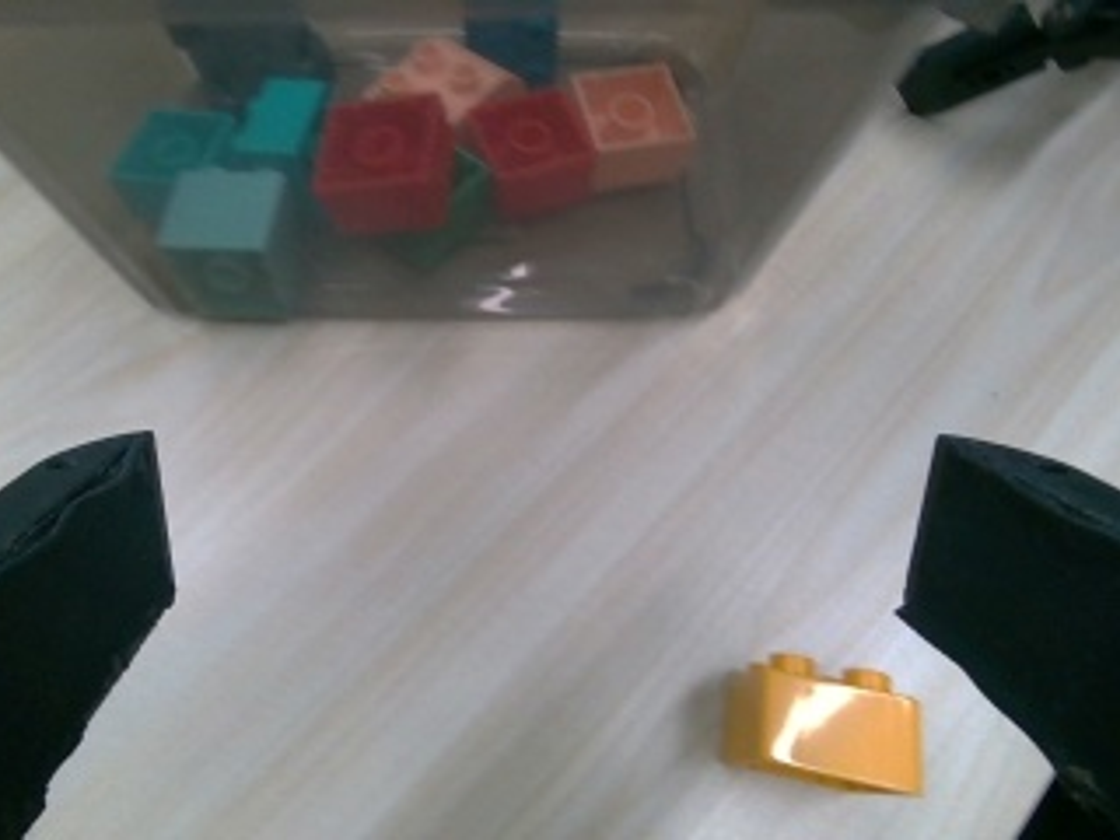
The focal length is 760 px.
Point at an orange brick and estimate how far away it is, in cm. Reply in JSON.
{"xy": [827, 722], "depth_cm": 15.6}
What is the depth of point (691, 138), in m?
0.157
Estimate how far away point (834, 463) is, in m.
0.212
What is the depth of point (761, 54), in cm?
13.4
